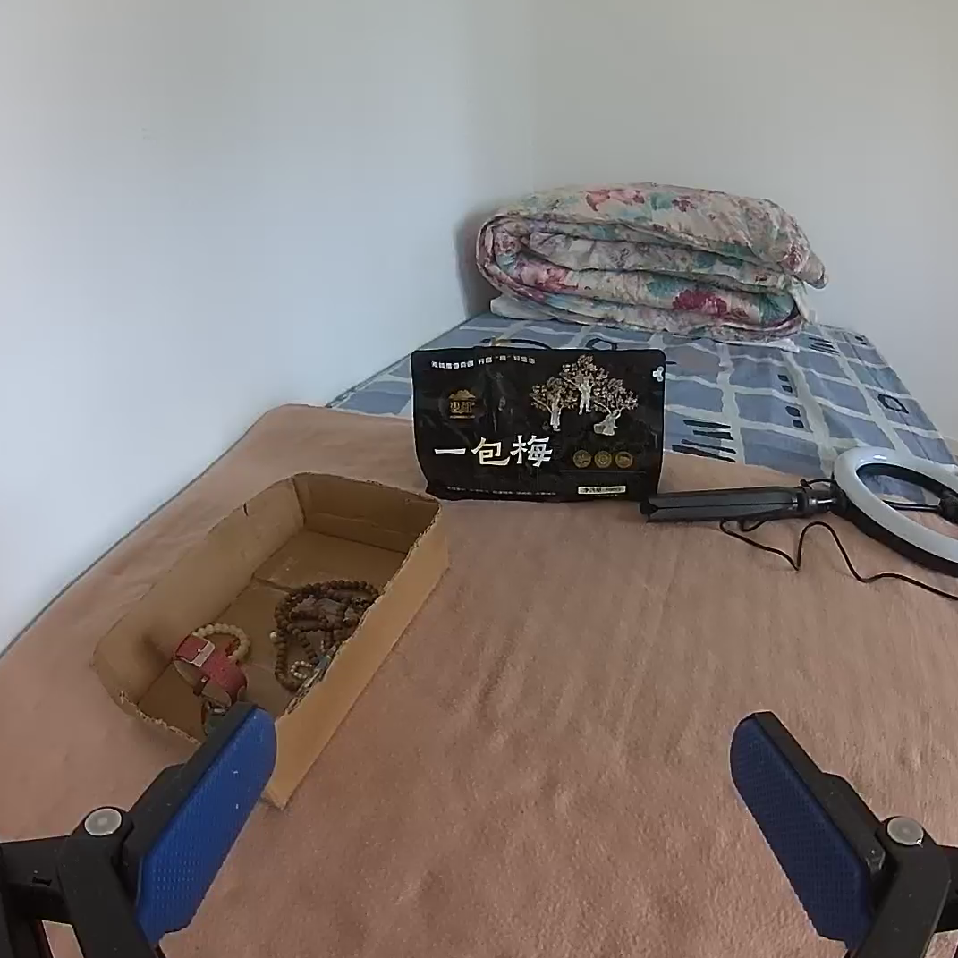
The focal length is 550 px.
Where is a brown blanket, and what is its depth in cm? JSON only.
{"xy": [521, 877], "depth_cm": 25.4}
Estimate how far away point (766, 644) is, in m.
0.377
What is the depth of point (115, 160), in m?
0.366
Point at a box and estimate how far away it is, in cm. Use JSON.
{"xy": [307, 529], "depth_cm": 50.5}
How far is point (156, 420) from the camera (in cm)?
54.2
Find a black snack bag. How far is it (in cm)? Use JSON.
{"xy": [511, 419], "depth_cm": 50.7}
